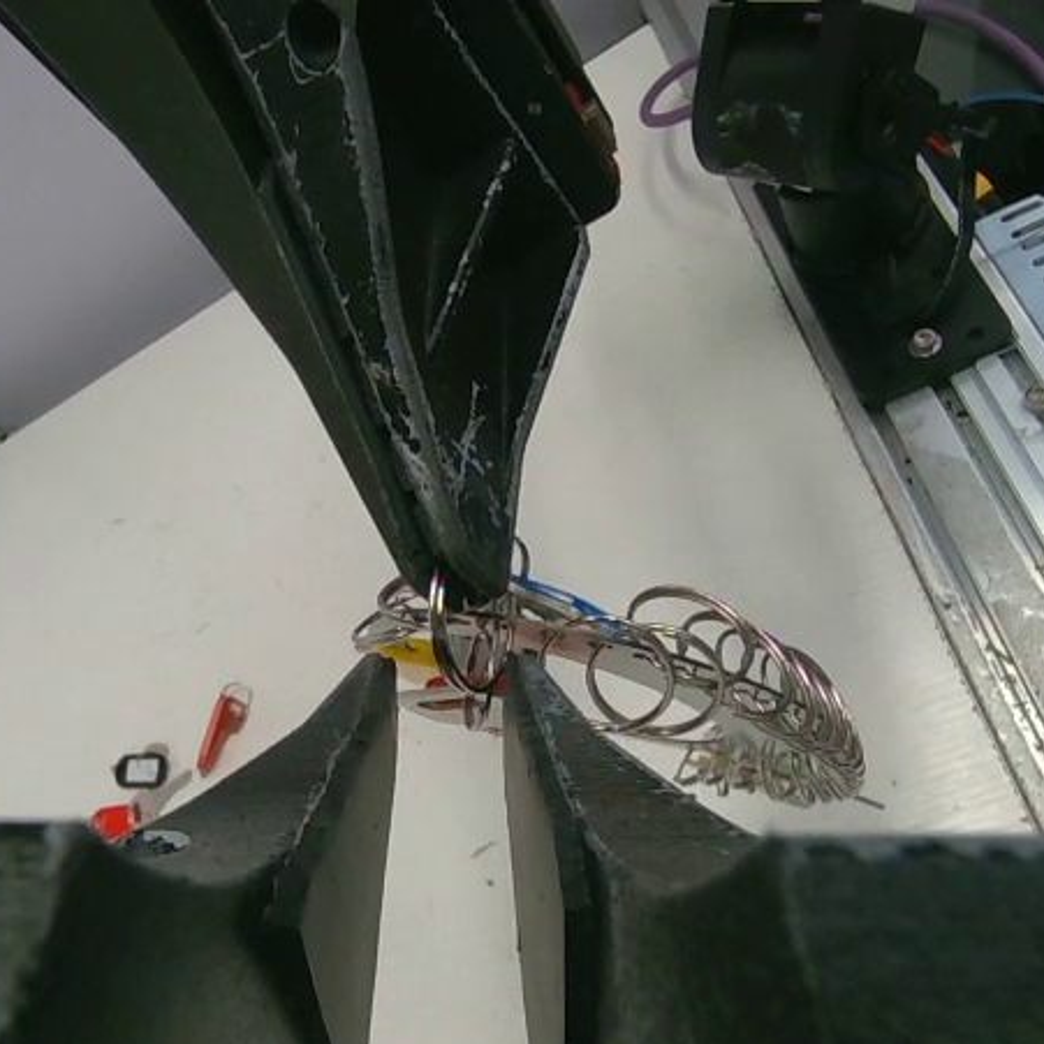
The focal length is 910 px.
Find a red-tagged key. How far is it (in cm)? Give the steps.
Location: (232, 707)
Edge pixels: (206, 772), (242, 684)
Size in pixels = sqrt((242 - 206)^2 + (772 - 684)^2) = 95 px
Real size: about 5.8 cm
Depth = focal length * real size / size in pixels = 910 * 5.8 / 95 = 55.6 cm
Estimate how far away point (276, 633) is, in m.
0.578
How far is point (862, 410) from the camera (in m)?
0.434
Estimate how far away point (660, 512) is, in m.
0.468
